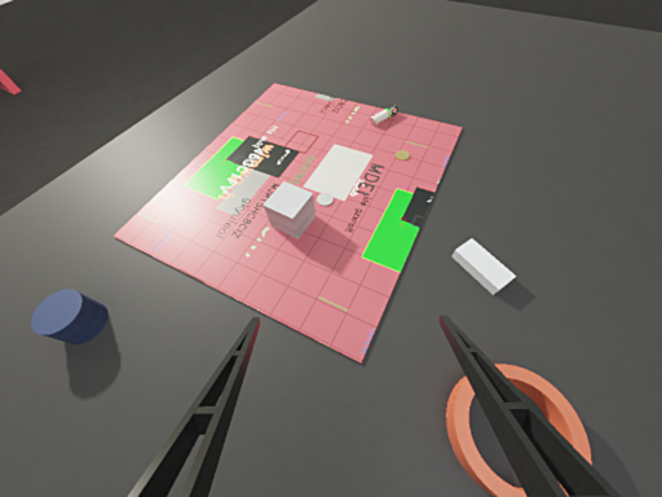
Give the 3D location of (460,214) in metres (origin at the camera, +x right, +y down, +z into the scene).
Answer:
(0.166, -0.044, 0.369)

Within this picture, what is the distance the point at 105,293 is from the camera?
33.9cm

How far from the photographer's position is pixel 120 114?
5.540ft

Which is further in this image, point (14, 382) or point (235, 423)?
point (14, 382)

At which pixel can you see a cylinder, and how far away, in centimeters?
(69,317), 28.4 centimeters

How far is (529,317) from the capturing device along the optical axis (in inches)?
11.62

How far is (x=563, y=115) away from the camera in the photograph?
45.9cm

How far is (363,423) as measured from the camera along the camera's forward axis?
25.5cm

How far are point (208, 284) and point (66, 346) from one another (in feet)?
0.512

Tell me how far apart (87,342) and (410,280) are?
35.6 centimetres

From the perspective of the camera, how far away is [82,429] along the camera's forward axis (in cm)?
26.6

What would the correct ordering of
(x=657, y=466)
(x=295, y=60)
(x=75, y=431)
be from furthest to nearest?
(x=295, y=60)
(x=75, y=431)
(x=657, y=466)

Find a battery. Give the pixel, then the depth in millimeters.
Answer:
(383, 115), 462 millimeters

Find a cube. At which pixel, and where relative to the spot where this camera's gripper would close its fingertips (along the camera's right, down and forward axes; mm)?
(290, 210), offset (-56, -80, 184)

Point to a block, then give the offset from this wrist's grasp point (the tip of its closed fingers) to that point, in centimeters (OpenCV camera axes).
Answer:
(482, 265), offset (15.5, -1.7, 16.7)

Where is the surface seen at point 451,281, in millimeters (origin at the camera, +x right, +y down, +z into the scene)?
(134, 37, 321)

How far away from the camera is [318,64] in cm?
59.0

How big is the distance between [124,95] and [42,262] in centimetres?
195.8

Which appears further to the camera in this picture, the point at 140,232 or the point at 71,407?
the point at 140,232

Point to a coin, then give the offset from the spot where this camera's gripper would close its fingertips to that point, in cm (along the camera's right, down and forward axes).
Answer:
(325, 199), offset (-1.7, -10.1, 24.3)

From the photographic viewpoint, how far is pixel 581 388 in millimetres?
259

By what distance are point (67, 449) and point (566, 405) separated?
428 millimetres
